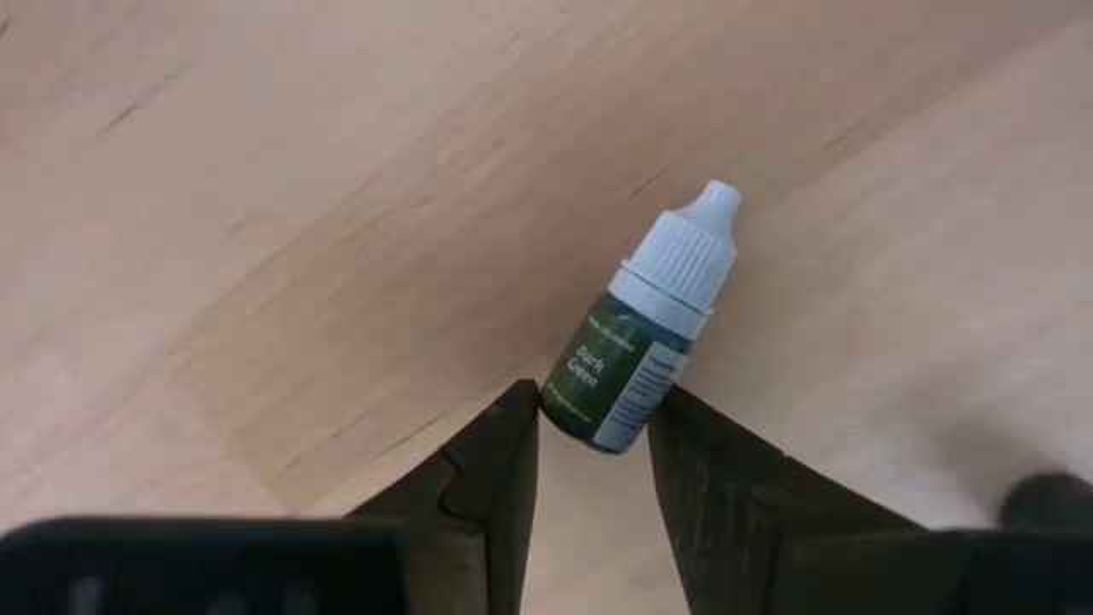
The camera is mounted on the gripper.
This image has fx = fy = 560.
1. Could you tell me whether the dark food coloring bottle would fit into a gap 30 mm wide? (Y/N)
Y
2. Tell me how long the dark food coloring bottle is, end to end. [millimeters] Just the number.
51
